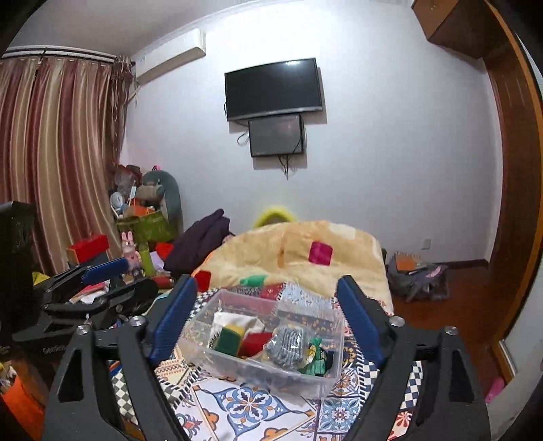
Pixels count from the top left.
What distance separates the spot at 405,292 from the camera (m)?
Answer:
The camera is 1.142 m from the spot at 405,292.
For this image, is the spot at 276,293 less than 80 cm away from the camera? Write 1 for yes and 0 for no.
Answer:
1
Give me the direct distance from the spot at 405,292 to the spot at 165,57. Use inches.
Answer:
~111.0 in
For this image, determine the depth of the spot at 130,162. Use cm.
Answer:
194.4 cm from the camera.
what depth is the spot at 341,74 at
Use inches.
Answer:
Looks like 47.0 in.
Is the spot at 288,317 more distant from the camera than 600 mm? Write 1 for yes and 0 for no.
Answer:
0
